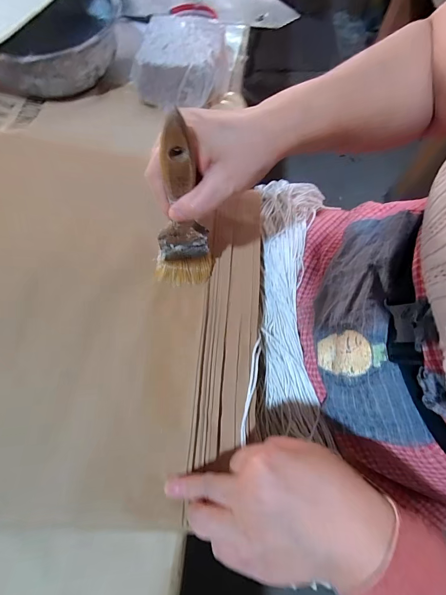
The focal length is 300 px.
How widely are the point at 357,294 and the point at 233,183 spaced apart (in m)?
0.155

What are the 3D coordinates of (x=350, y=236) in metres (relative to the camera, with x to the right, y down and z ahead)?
(0.140, -0.068, 0.336)

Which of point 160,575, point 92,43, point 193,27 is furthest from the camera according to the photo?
point 193,27

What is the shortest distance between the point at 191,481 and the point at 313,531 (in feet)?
0.314

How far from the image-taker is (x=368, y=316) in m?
0.269

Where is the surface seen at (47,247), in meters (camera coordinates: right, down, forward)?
(-0.245, -0.070, 0.424)

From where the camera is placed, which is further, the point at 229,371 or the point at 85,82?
the point at 85,82

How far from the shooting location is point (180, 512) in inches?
9.16

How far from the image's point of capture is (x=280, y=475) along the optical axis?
189 mm

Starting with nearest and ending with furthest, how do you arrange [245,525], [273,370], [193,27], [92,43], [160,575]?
[245,525] < [160,575] < [273,370] < [92,43] < [193,27]

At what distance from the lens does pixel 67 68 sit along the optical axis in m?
0.411

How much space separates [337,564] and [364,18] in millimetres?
2466

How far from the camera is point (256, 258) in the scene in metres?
0.364

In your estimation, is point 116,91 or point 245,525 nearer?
point 245,525

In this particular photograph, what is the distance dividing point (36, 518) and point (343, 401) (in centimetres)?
26.3

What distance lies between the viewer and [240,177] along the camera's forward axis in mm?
224

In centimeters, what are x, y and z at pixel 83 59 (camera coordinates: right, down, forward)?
(-18.9, -32.1, 41.1)

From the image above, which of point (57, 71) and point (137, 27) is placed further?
point (137, 27)

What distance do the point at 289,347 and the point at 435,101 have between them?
27.5 cm

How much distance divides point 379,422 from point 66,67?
1.850 ft

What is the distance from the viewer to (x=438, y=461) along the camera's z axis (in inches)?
10.55

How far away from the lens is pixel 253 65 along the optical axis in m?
1.626

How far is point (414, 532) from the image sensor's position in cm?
17.2
